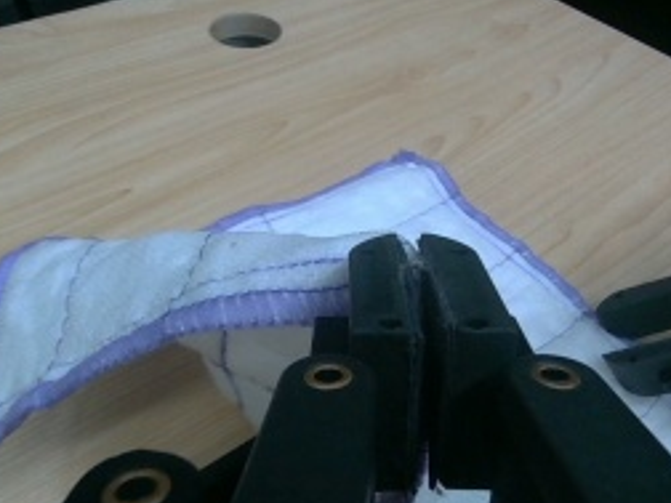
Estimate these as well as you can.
At what distance from the camera does the spot at (x=645, y=310) appear?
=> roughly 23.4 centimetres
what is distance between the spot at (x=414, y=158) and the spot at (x=440, y=288)
=> roughly 23.8 centimetres
Estimate, in the real 3D scene, the distance from the spot at (x=363, y=219) to the spot at (x=485, y=102).
=> roughly 14.3 centimetres
From where the camera stands, is the spot at (x=363, y=219) or the spot at (x=54, y=54) closer?
=> the spot at (x=363, y=219)
How far do you reckon the spot at (x=54, y=54) is from the spot at (x=645, y=310)?
=> roughly 36.9 centimetres
What depth would a depth sensor at the camera report for the spot at (x=440, y=288)?
=> roughly 8.9 centimetres
